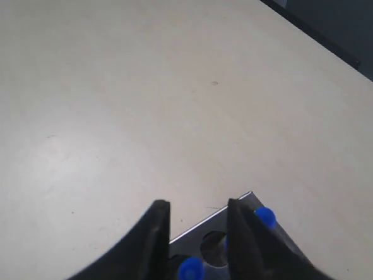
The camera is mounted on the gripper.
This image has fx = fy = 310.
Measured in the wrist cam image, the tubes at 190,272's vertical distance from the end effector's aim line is 4 cm down.
